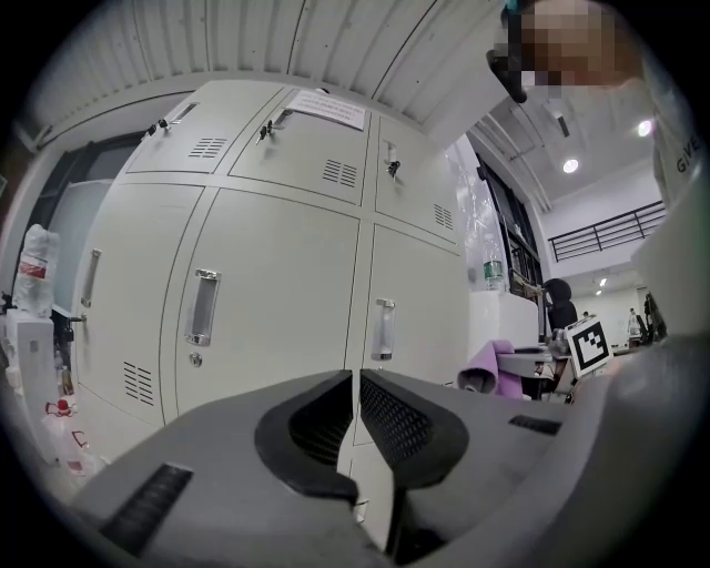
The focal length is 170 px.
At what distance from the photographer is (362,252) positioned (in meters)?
0.299

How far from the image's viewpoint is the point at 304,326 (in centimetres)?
24.3

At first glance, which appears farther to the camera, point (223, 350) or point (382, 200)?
point (382, 200)

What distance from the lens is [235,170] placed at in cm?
23.8

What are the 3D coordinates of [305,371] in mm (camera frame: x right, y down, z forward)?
(-75, 133, 231)

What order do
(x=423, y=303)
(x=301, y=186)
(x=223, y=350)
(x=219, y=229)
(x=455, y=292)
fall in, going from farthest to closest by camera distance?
1. (x=455, y=292)
2. (x=423, y=303)
3. (x=301, y=186)
4. (x=219, y=229)
5. (x=223, y=350)

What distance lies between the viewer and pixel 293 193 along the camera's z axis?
0.271 metres

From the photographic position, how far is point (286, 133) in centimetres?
28.8

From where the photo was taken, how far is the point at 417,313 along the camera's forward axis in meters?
0.322

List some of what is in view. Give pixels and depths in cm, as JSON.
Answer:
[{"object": "cloth", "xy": [494, 367], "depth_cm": 18.6}, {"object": "doors", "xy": [279, 301], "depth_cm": 23.6}]

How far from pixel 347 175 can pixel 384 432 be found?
0.401 meters

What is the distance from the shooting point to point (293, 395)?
69 millimetres

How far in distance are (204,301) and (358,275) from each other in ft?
0.813

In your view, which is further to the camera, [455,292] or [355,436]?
[455,292]

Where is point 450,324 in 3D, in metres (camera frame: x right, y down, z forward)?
(0.222, 0.095, 0.352)

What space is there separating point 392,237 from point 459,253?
224mm

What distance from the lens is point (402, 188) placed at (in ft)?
1.222

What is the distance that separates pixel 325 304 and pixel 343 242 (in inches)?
4.45
